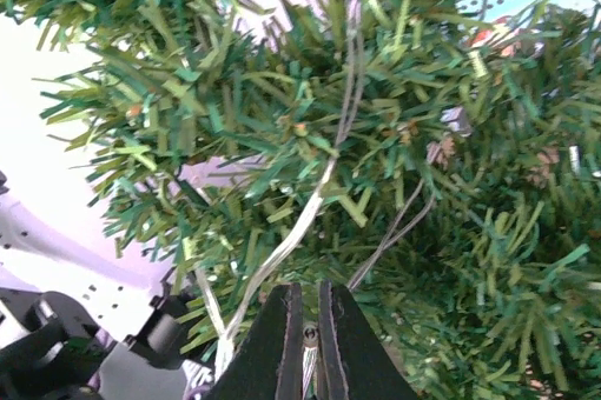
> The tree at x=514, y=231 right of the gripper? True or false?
true
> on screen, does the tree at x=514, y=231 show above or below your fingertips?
above
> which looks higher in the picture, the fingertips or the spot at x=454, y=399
the fingertips
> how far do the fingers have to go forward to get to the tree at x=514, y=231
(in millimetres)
34mm
